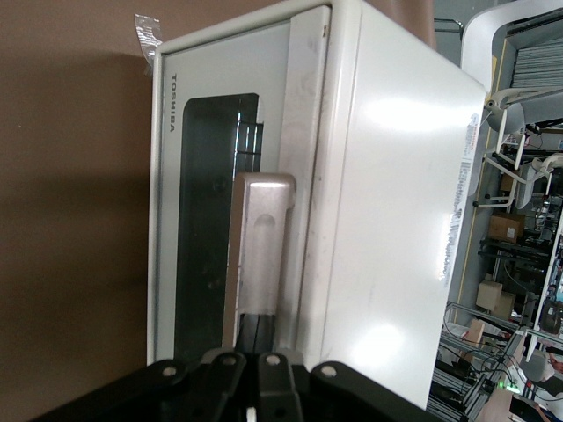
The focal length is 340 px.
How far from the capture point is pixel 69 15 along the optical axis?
0.241 metres

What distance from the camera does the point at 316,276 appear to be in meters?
0.157

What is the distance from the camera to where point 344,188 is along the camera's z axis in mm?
159

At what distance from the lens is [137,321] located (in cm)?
31.7

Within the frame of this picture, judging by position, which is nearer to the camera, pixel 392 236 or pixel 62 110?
pixel 392 236

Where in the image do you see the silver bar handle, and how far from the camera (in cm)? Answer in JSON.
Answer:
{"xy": [257, 246], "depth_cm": 14.8}

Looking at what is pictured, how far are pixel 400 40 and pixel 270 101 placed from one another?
2.86 inches

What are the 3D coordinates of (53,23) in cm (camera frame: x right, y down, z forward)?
(-16.2, -13.2, 23.5)

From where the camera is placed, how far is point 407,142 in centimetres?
19.5

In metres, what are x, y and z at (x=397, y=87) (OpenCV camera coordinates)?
(0.058, -0.065, 0.176)

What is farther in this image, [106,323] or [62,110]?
[106,323]

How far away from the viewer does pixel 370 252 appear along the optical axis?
18.6 cm

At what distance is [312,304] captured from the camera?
15.9cm

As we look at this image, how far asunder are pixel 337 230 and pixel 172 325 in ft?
0.591

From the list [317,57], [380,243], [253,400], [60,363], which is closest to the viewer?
[253,400]

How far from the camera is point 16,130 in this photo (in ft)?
0.754

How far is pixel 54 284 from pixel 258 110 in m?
0.216

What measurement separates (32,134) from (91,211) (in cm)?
6.8
